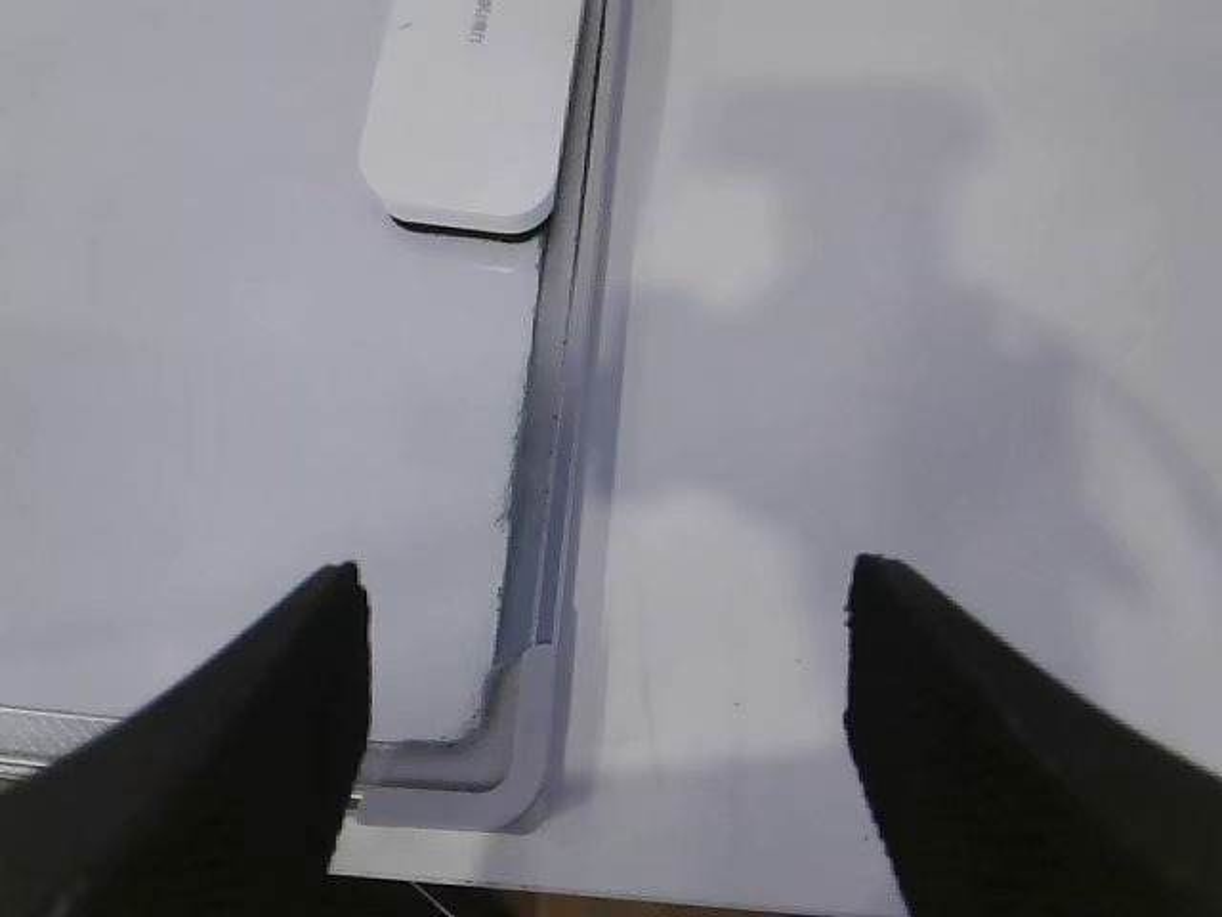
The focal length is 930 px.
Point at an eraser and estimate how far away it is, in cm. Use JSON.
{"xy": [474, 106], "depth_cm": 30.2}
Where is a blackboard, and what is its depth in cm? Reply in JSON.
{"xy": [554, 440], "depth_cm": 28.6}
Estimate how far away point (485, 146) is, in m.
0.298
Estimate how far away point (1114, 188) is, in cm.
33.6
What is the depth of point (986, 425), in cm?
30.2
